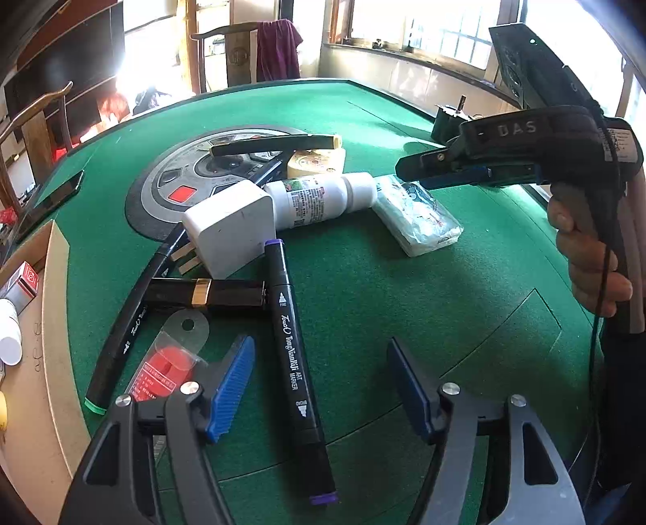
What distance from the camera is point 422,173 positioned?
5.34 inches

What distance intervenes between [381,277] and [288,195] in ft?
0.25

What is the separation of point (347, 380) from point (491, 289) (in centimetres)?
12.4

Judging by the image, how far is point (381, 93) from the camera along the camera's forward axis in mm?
460

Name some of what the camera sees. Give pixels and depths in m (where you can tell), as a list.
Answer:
- cardboard box (55,322)
- black marker (294,351): 0.105 m

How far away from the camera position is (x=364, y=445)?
0.310 feet

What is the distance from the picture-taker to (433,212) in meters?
0.16

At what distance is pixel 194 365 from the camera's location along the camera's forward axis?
0.353ft

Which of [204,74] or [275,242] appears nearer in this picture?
[275,242]

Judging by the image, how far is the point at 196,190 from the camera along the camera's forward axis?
0.20 metres

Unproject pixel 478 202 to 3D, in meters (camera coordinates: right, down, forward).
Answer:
(0.166, -0.075, 0.217)

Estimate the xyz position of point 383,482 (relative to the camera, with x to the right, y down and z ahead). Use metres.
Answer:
(0.029, 0.097, 0.082)

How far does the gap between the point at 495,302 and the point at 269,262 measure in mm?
155

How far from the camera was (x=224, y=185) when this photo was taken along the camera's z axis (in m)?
0.20

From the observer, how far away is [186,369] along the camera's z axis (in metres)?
0.10

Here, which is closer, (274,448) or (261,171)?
(274,448)

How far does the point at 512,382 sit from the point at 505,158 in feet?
0.42

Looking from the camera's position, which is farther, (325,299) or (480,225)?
(480,225)
